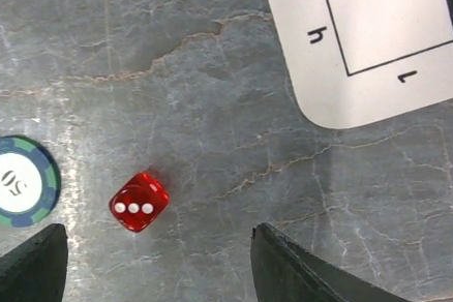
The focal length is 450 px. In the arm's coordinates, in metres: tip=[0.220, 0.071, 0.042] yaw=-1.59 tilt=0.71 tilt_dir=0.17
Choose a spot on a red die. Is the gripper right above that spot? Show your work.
Red die: pixel (139, 201)
Going straight down, the gripper lands at: (173, 205)
Gap right in the picture ≈ -0.011 m
Gap up in the picture ≈ 0.005 m
Picture right, in the arm's axes = (cos(yaw), sin(yaw)) = (cos(-1.59), sin(-1.59)) = (-0.019, -1.000)
Picture up, in the arm's axes = (-sin(yaw), cos(yaw)) = (1.000, -0.019)
Move = gap right * picture right + gap up * picture up = -0.011 * (-0.019, -1.000) + 0.005 * (1.000, -0.019) = (0.005, 0.011) m
New position = tip + move = (0.220, 0.071) + (0.005, 0.011) = (0.225, 0.082) m
Length of the move = sqrt(0.005^2 + 0.011^2) = 0.012 m
Lined up (within 0.02 m)? 0.012 < 0.02, so yes
